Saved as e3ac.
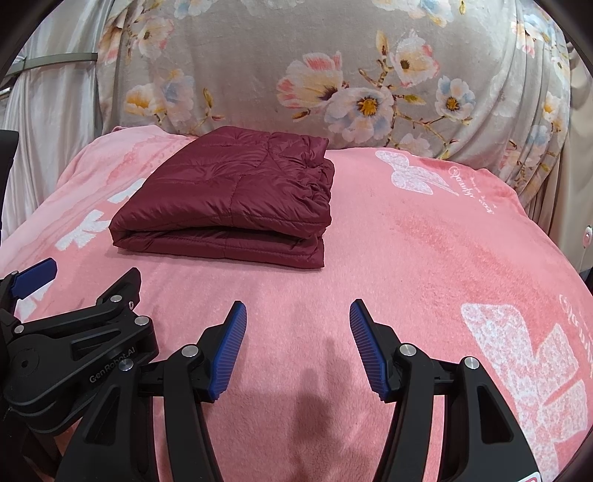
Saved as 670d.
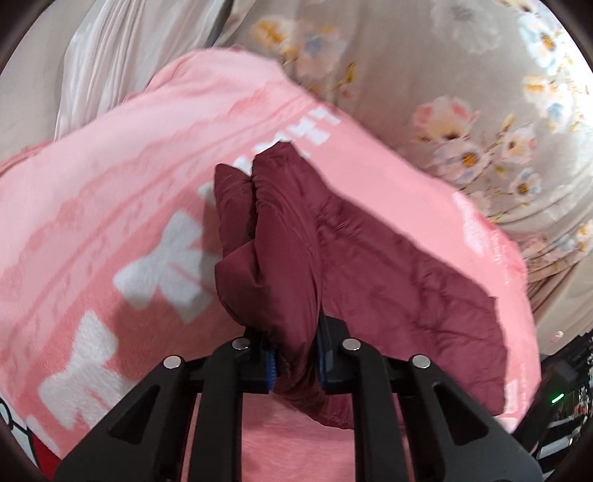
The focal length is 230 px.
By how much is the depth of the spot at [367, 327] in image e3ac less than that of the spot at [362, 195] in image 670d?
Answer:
328 millimetres.
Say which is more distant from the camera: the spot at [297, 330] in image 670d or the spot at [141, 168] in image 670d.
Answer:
The spot at [141, 168] in image 670d.
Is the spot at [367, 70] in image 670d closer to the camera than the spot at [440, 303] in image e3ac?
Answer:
No.
